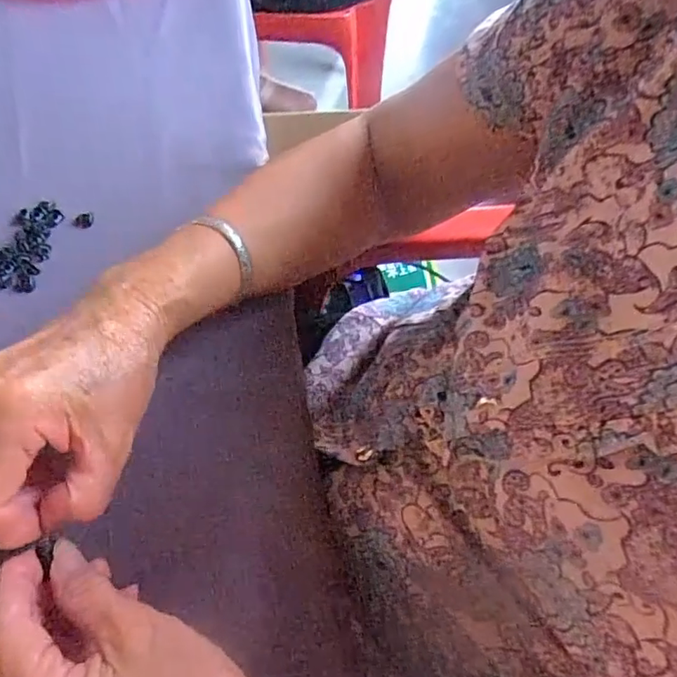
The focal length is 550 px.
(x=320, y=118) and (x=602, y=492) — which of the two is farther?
(x=320, y=118)

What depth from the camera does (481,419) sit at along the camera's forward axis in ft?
0.78

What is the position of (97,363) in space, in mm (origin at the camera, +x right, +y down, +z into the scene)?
(-106, 11, 226)

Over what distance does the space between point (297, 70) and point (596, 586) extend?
4.361ft

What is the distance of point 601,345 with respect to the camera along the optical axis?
0.23 m

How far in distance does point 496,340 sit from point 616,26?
125 mm

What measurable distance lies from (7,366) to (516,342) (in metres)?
0.21

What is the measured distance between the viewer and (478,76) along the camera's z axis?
29.5cm

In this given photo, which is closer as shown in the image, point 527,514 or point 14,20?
point 527,514

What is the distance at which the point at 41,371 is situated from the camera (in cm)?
20.6

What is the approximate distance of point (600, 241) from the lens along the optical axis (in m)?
0.24

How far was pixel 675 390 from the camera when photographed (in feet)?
0.68

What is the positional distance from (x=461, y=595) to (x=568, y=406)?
4.59 inches

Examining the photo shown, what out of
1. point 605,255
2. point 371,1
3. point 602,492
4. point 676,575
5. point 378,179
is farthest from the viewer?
point 371,1

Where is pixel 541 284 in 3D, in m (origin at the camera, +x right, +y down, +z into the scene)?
(0.077, -0.021, 0.241)

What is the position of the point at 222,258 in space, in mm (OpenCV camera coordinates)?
(-65, -42, 292)

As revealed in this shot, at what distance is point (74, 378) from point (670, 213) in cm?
23.1

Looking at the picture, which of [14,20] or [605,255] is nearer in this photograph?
[605,255]

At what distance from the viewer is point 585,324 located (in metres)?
0.23

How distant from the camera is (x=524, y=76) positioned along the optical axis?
0.28 m

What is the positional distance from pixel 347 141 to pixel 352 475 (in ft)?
0.67

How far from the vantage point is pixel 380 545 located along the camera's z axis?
0.31 m

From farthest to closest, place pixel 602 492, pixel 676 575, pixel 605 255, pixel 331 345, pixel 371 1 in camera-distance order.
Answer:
pixel 371 1
pixel 331 345
pixel 605 255
pixel 602 492
pixel 676 575
